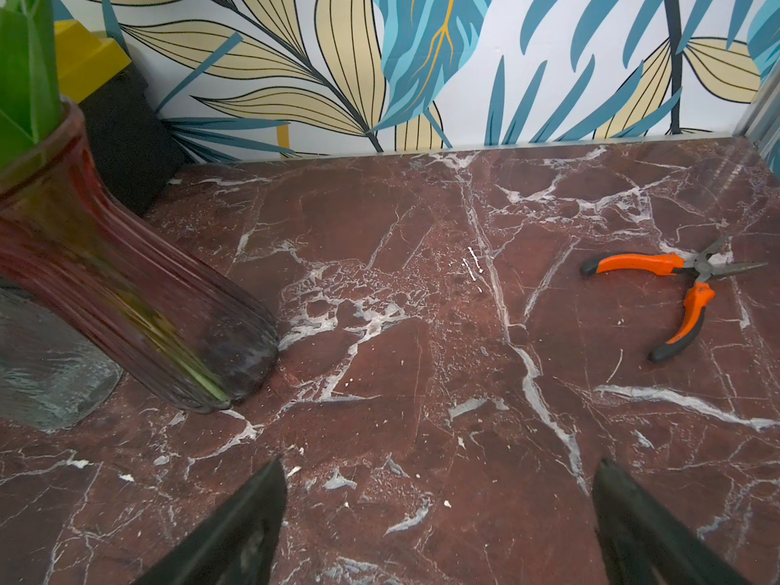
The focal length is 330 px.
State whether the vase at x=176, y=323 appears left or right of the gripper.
left
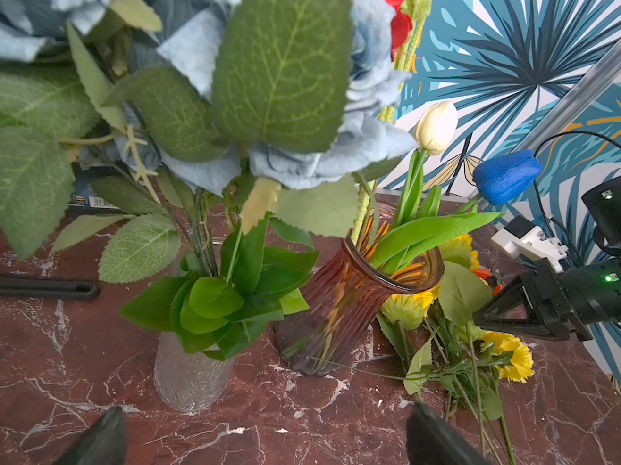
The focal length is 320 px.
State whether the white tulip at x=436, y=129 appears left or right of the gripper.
right
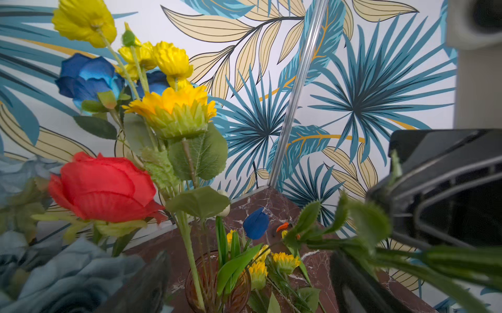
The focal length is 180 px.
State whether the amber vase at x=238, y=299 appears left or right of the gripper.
left
